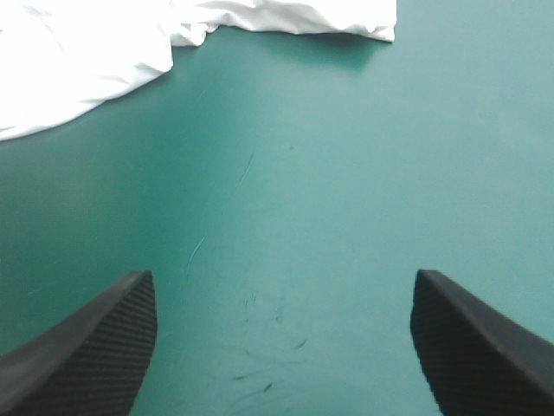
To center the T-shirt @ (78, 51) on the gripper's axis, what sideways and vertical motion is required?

182 mm to the left, 51 mm up

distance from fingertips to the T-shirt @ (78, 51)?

359 mm

